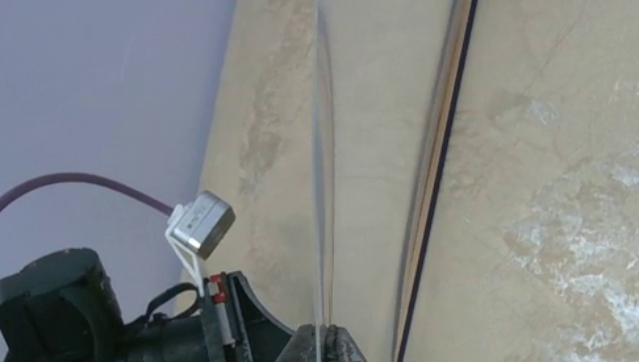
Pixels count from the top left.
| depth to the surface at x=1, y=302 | 34.3 centimeters |
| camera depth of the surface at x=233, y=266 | 63.9 centimeters |
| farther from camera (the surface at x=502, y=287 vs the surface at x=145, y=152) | The surface at x=145, y=152 |
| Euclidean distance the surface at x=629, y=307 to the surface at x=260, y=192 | 40.3 centimeters |
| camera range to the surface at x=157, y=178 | 73.8 centimeters |
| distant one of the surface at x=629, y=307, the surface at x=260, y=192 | The surface at x=260, y=192 |
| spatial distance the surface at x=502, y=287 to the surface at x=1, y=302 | 30.7 centimeters |
